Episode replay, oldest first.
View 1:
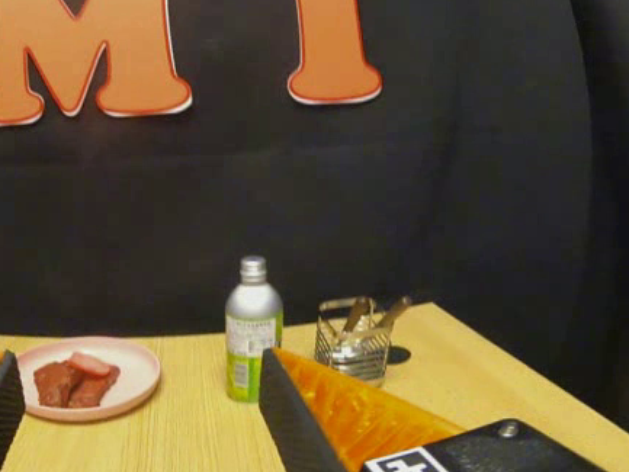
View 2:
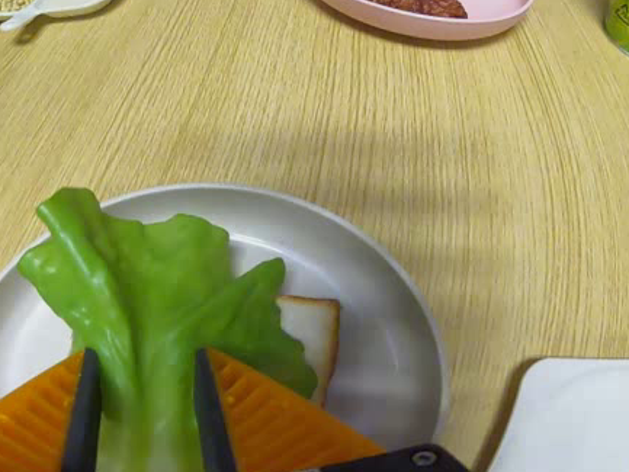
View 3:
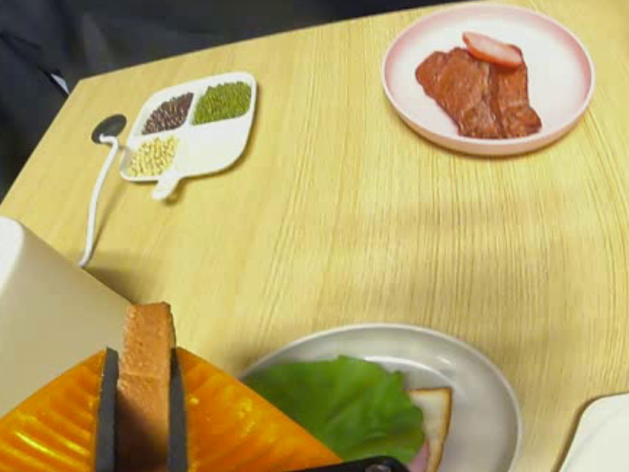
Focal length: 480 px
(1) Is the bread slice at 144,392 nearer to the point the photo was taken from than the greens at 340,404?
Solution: yes
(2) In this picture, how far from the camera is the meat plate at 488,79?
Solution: approximately 0.367 metres
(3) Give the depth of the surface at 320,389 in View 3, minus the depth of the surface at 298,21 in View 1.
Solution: -0.430 metres
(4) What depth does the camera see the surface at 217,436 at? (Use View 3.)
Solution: approximately 0.102 metres
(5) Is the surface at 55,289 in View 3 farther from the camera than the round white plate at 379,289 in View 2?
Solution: yes
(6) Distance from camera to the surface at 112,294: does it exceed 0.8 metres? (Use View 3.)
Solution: no
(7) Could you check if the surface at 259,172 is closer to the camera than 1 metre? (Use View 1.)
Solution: yes
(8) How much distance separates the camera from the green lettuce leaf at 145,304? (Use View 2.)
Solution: approximately 0.147 metres
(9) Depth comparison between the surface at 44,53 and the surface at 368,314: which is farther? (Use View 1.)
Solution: the surface at 44,53
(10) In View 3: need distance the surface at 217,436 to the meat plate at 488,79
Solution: approximately 0.371 metres
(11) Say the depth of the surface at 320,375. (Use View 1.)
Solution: approximately 0.138 metres
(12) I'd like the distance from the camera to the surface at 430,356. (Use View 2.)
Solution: approximately 0.177 metres
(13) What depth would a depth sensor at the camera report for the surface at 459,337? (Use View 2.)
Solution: approximately 0.211 metres
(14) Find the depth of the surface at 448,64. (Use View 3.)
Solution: approximately 0.407 metres
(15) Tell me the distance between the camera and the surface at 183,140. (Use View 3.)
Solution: approximately 0.475 metres
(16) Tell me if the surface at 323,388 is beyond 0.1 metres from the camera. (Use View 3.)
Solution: yes
